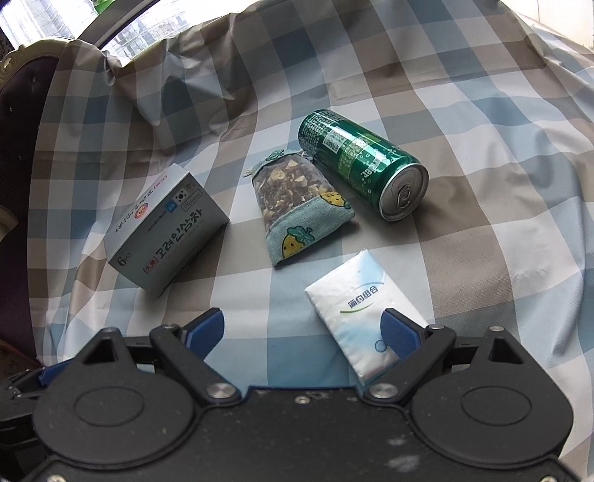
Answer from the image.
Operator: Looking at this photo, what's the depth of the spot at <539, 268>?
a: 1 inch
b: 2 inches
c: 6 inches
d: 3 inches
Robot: c
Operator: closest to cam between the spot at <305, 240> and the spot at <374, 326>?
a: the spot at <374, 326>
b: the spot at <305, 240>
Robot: a
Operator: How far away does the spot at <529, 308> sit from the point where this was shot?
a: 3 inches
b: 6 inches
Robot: b
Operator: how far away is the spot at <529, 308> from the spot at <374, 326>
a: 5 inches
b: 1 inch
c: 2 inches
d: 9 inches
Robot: a
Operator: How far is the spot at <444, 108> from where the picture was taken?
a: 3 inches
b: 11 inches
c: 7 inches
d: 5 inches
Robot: b
